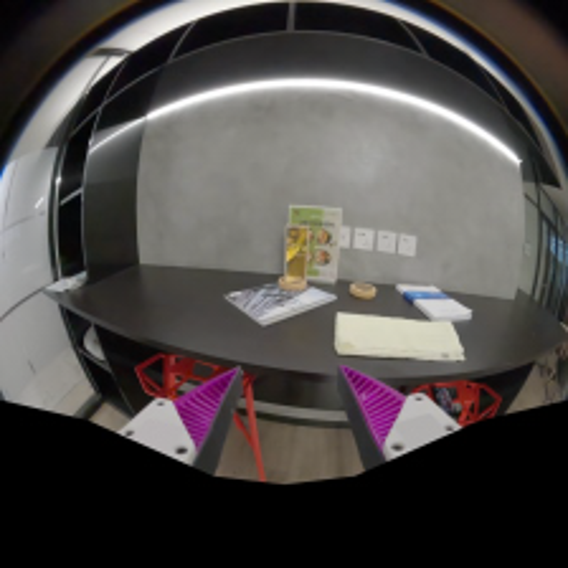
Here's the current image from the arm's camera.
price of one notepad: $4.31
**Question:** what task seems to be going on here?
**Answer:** the gripper is empty and facing the counter, maybe about to handle the things on it.

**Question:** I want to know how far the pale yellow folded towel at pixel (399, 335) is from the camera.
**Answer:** around 500 mm

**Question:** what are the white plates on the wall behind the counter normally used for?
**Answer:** power outlets or switches

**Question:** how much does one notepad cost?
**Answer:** $4.31

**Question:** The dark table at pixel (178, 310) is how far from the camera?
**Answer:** around 618 mm

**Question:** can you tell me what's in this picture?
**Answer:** a gripper with two purple ridged fingers faces a dark counter against a grey wall, with a pale yellow cloth, some printed material, small round wooden items and red stools underneath.

